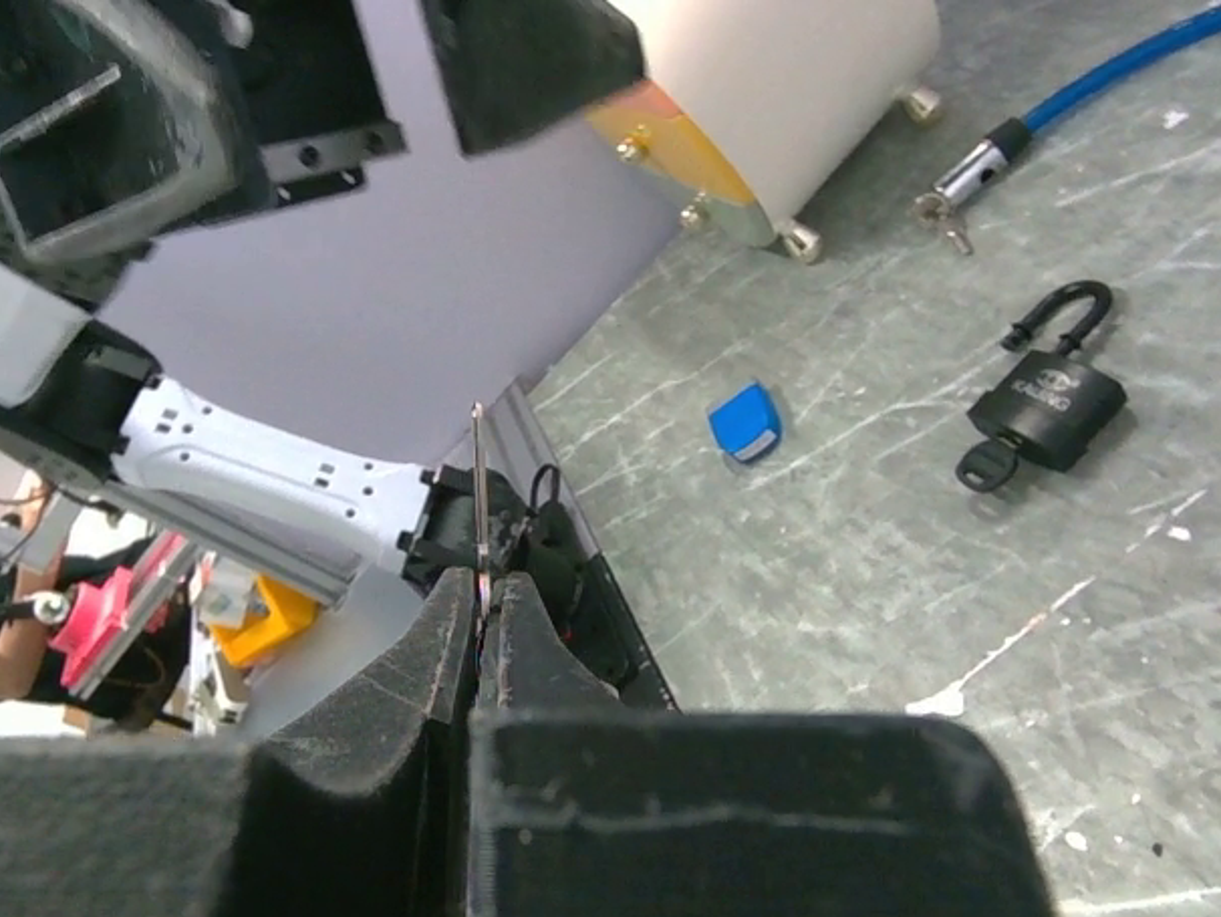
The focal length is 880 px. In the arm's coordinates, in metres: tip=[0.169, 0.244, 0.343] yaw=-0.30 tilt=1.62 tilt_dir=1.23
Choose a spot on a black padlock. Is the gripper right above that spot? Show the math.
Black padlock: pixel (1042, 414)
Spot straight below the gripper: below the image
Offset right in the image ≈ 0.066 m
Offset up in the image ≈ 0.233 m
Image right, in the arm's axes = (cos(yaw), sin(yaw)) = (cos(-0.30), sin(-0.30)) = (0.955, -0.296)
Image up, in the arm's axes = (-sin(yaw), cos(yaw)) = (0.296, 0.955)
Move = offset right * image right + offset up * image up = 0.066 * (0.955, -0.296) + 0.233 * (0.296, 0.955) = (0.132, 0.203) m
Target = tip + move = (0.169, 0.244) + (0.132, 0.203) = (0.301, 0.447) m
Distance to move = sqrt(0.132^2 + 0.203^2) = 0.242 m
Lined up (within 0.02 m)? 0.242 >= 0.02, so no
